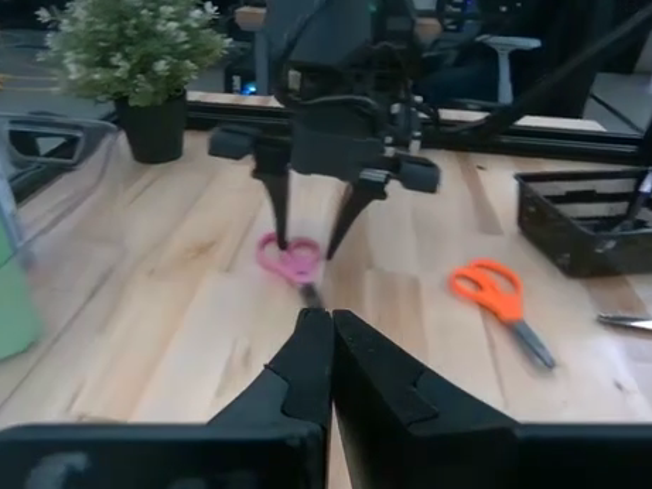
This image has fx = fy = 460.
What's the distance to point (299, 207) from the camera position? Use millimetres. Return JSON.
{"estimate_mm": 478}
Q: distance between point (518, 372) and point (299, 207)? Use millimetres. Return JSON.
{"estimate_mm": 260}
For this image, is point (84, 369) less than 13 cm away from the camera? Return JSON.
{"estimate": false}
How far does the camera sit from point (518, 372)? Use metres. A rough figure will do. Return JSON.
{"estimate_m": 0.31}
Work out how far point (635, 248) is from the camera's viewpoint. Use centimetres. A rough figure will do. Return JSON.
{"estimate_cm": 38}
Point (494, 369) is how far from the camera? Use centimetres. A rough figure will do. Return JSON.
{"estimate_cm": 31}
